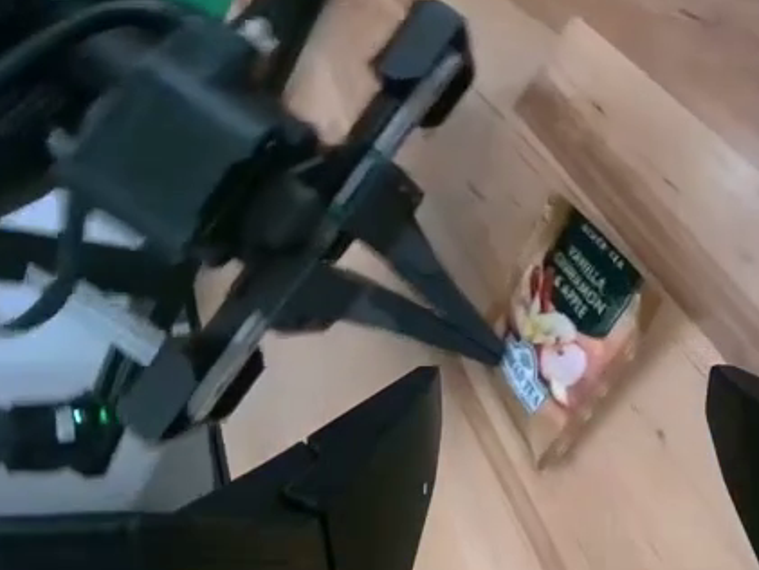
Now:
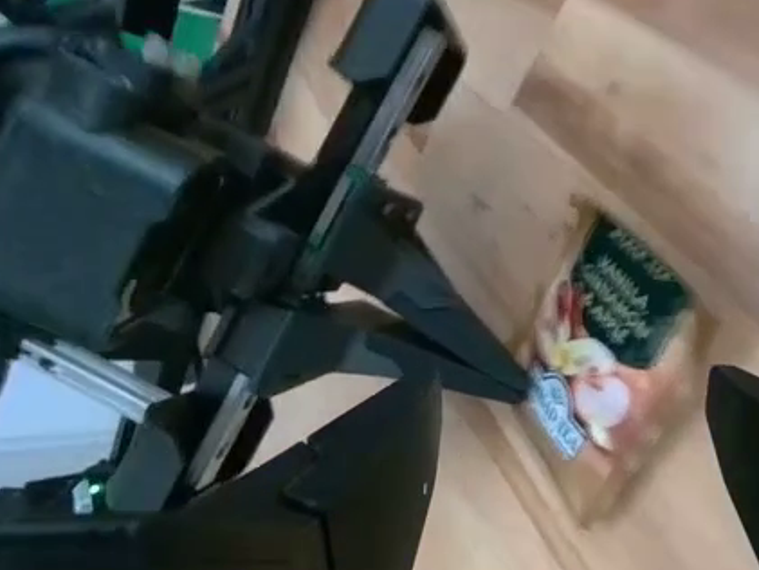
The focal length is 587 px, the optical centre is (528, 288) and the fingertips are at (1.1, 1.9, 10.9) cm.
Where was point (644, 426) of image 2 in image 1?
[596, 385]
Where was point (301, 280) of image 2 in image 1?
[320, 242]
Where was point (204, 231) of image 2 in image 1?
[250, 184]
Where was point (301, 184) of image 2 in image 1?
[328, 161]
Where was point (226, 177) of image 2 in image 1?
[275, 141]
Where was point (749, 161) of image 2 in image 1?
[700, 188]
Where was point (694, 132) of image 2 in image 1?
[660, 157]
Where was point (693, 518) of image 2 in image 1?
[627, 464]
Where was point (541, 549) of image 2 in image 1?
[499, 488]
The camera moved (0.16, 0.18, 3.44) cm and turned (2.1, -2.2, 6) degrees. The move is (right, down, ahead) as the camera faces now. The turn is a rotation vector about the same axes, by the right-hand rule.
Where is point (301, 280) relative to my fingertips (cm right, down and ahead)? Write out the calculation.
In image 1: (320, 242)
Lens distortion: small
With the camera's turn undone = (320, 242) rotated by (-2.1, 2.2, -6) degrees = (343, 284)
Shift in x = 343 − 301 = 42 px
Pixels from centre = 343 − 528 = -185 px
Depth = (focal length × move right − pixels from centre × move ahead) / shift = (587 × 0.16 − (-185) × 3.44) / 42 = (93.92 − (-636.4)) / 42 = 730.32 / 42 = 17.4 cm
Right of the camera = (x − centre x) × depth / focal length = (301 − 528) × 17.4 / 587 = -6.7 cm
Down from the camera = (y − centre y) × depth / focal length = (280 − 288) × 17.4 / 587 = -0.2 cm
From the fingertips = (right, down, depth) − fingertips = (-6.7, -0.2, 17.4) − (1.1, 1.9, 10.9) = (-7.8, -2.1, 6.5) cm
Would closing now pinch that exact spot? no
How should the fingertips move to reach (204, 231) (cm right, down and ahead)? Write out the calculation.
In image 1: (250, 184)
Lens distortion: small
With the camera's turn undone = (250, 184) rotated by (-2.1, 2.2, -6) degrees = (270, 235)
Shift in x = 270 − 204 = 66 px
Pixels from centre = 270 − 528 = -258 px
Depth = (focal length × move right − pixels from centre × move ahead) / shift = (587 × 0.16 − (-258) × 3.44) / 66 = (93.92 − (-887.52)) / 66 = 981.44 / 66 = 14.9 cm
Right of the camera = (x − centre x) × depth / focal length = (204 − 528) × 14.9 / 587 = -8.2 cm
Down from the camera = (y − centre y) × depth / focal length = (231 − 288) × 14.9 / 587 = -1.4 cm
From the fingertips = (right, down, depth) − fingertips = (-8.2, -1.4, 14.9) − (1.1, 1.9, 10.9) = (-9.3, -3.3, 4.0) cm
Would closing now pinch that exact spot? no
